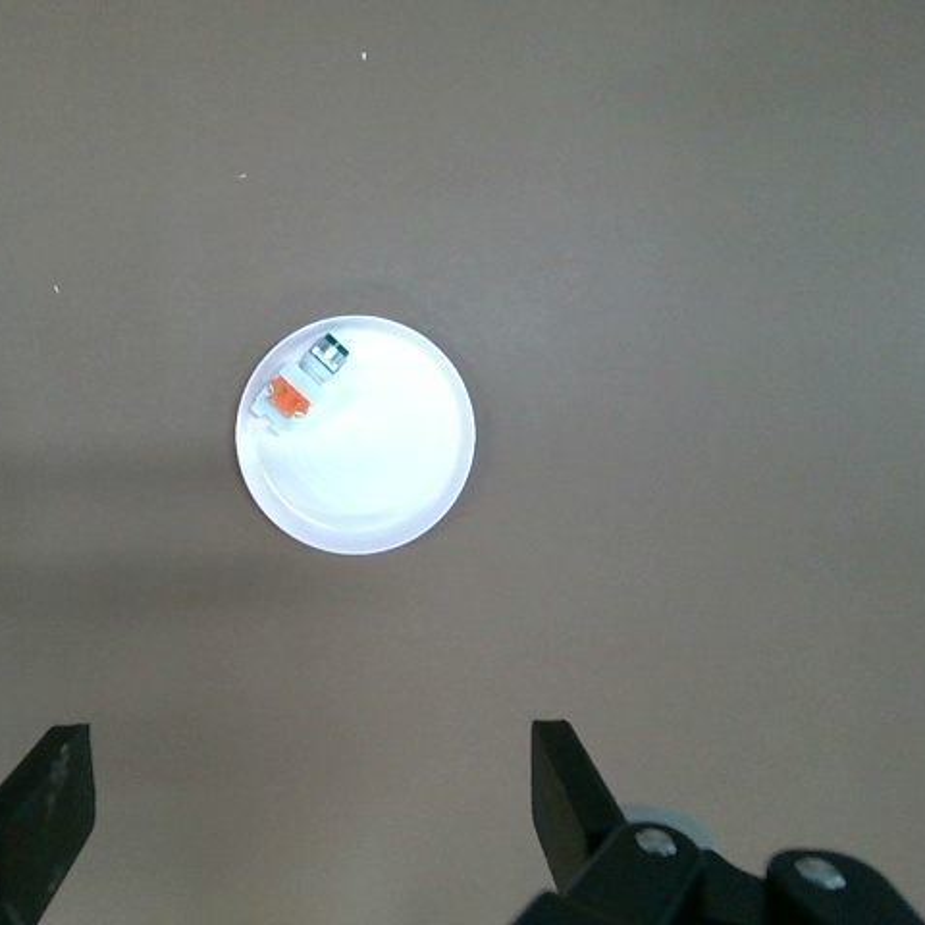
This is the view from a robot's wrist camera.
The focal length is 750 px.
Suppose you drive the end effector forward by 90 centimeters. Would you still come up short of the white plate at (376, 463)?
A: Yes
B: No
B
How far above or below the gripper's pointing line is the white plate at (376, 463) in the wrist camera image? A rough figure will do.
up by 1 centimeter
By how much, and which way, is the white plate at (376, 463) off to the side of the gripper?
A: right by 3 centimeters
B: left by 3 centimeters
A
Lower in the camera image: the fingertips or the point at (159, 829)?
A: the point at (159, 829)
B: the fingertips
A
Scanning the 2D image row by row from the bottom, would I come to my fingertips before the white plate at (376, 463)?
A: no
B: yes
B
